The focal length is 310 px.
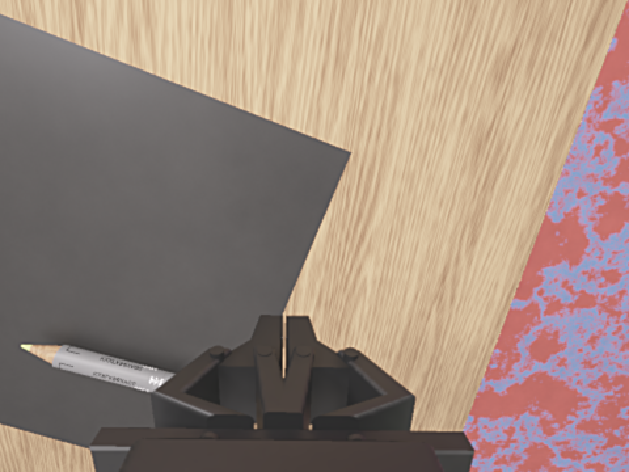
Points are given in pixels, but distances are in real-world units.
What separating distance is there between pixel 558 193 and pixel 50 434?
1169mm

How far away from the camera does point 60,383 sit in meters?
0.240

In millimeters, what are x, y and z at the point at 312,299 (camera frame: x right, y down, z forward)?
(-2, 46, 230)

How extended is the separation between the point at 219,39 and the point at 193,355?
220 millimetres

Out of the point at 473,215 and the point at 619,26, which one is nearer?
the point at 473,215

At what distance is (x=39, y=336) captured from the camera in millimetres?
225

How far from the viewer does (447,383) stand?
26.1 centimetres

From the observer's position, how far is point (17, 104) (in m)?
0.175

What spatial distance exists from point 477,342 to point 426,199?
122 mm

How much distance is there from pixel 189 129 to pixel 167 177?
0.034 metres

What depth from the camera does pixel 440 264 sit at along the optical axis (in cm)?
22.7

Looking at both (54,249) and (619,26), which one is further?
(619,26)

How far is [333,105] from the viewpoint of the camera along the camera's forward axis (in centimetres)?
19.0

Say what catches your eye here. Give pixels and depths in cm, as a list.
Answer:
- marker (101,366): 22.1 cm

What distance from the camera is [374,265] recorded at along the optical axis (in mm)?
224

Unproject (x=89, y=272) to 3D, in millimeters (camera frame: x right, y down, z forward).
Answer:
(-162, 26, 211)

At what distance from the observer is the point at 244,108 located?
186 mm
